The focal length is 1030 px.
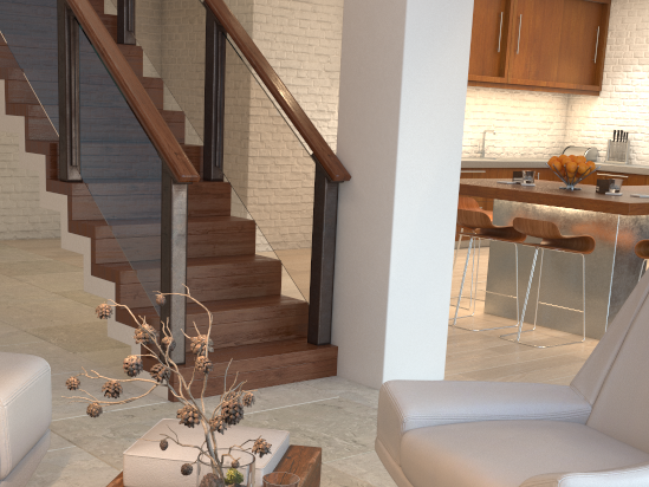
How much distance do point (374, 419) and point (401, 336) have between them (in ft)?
2.08

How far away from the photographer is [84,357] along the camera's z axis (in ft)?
18.0

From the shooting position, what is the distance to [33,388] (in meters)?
3.23

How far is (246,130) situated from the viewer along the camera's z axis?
5.78m

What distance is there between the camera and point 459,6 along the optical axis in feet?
16.7

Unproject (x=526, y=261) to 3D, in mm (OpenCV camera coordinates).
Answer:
(1372, 130, 7030)

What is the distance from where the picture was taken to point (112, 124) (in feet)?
16.7

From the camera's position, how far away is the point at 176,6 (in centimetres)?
624

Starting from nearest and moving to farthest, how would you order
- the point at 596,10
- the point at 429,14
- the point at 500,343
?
the point at 429,14
the point at 500,343
the point at 596,10

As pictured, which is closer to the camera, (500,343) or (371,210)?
(371,210)

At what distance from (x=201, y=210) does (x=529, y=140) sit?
23.3 feet

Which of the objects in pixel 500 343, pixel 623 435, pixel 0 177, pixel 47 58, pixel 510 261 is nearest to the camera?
pixel 623 435

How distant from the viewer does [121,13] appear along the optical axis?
262 inches

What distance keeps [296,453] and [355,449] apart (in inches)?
47.2

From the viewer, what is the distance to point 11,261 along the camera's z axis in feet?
28.2

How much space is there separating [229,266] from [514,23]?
6.63 m

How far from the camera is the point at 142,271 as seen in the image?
4965 mm

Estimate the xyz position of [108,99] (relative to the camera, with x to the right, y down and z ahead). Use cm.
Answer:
(-105, -69, 512)

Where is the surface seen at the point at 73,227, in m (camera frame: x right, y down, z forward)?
(-1.29, -0.08, 5.38)

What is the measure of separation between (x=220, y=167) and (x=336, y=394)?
5.44 ft

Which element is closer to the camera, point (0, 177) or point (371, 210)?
point (371, 210)

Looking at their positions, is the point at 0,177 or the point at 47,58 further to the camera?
the point at 0,177

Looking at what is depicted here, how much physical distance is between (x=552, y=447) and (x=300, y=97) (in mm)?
7386
